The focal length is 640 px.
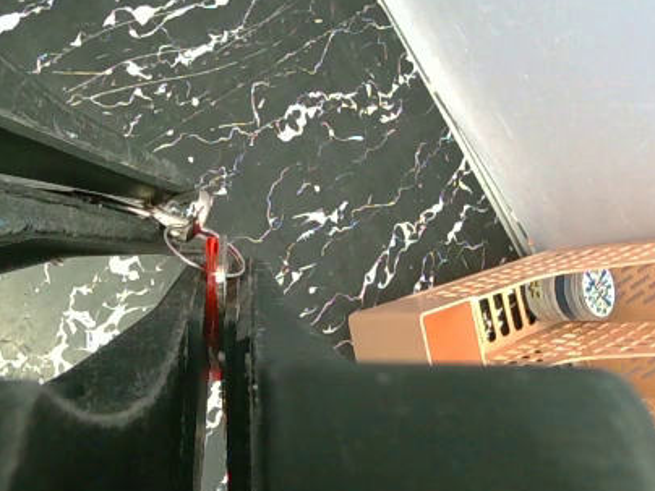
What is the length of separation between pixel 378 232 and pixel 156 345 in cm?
52.6

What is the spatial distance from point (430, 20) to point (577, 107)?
0.171 metres

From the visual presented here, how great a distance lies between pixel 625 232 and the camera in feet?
2.279

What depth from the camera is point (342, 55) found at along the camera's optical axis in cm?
60.8

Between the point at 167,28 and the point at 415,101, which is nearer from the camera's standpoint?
the point at 167,28

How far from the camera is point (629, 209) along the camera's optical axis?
67.5 cm

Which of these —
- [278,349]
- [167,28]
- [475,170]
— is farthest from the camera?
[475,170]

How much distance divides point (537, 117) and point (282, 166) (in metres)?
0.285

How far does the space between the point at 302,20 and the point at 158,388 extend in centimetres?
55.5

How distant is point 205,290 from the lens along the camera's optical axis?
4.89 inches

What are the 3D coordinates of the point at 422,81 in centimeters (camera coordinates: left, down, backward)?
(-9.9, -17.3, -67.5)

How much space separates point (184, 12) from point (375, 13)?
0.221m

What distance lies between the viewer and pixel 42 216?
12.0 centimetres

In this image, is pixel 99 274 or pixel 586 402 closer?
pixel 586 402

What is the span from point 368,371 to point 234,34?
535mm

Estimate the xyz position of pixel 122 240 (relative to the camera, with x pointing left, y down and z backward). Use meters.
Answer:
(0.046, -0.001, -0.139)

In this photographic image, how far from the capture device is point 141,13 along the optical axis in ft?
1.573

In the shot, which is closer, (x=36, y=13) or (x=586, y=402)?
(x=586, y=402)

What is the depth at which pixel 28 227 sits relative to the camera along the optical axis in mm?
118

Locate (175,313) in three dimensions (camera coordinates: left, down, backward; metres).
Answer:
(0.026, 0.012, -0.109)

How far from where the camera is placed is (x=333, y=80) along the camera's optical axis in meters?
0.597

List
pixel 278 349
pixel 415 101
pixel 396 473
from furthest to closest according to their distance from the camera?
pixel 415 101 → pixel 278 349 → pixel 396 473

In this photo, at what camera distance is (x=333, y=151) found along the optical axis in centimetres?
58.8
